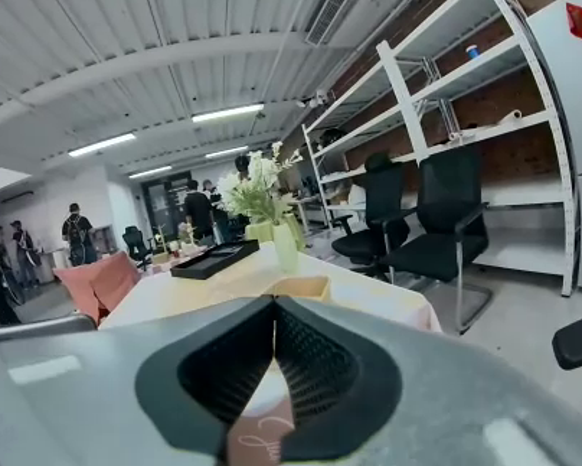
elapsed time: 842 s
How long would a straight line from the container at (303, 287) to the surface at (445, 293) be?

1.54 m

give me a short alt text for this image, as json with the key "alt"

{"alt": "wide-angle view of a workspace with white flowers on a table, black office chairs, white shelves and people in the background"}

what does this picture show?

a wide-angle view of an indoor workspace with a flower-topped table, black chairs, white shelving and some people in the back.

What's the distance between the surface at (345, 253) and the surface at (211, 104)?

3.42 m

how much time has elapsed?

842 s have elapsed.

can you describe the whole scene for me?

it's a workshop or office-like room with a table holding white flowers in a vase and a black tray. black office chairs and tall white shelves are on the right, and a few people are standing in the background on the left. a dark open holder with a pinkish item in it sits up close at the bottom.

